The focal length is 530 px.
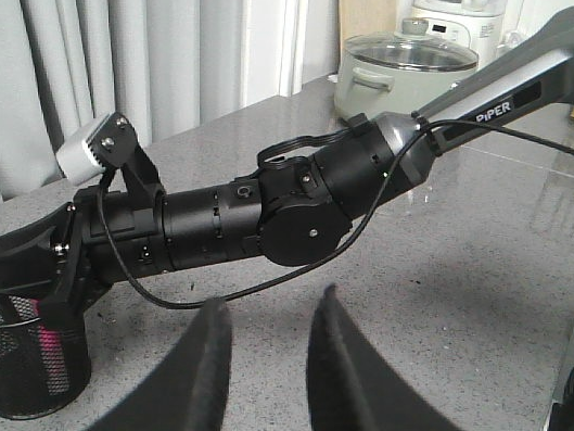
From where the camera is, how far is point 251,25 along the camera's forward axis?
0.98 meters

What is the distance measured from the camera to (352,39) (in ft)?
3.25

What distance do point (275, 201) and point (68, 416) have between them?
23.2 centimetres

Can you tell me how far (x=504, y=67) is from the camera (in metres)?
0.35

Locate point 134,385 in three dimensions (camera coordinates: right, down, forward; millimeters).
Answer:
(-126, 139, 448)

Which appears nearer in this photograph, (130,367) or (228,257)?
(228,257)

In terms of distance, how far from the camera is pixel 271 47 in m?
1.05

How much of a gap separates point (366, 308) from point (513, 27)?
1.13 m

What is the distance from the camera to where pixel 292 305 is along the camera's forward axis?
21.77 inches

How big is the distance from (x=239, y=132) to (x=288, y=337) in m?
0.49

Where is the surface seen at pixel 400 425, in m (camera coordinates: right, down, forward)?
(0.015, 0.027, 0.071)

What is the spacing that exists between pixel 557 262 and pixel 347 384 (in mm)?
656

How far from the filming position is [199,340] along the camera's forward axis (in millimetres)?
92

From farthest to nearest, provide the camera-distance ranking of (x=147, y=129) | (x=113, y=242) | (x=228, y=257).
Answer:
1. (x=147, y=129)
2. (x=228, y=257)
3. (x=113, y=242)

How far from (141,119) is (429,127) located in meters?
0.59

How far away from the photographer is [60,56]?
0.67 m

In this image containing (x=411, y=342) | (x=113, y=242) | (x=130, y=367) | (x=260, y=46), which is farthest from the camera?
(x=260, y=46)

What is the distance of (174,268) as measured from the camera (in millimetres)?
369

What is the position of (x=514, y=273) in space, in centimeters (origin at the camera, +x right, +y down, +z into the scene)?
(26.1, 6.5, 63.1)

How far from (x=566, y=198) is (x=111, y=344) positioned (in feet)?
2.19

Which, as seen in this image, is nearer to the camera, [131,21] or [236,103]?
[131,21]

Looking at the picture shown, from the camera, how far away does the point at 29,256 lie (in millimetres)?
348
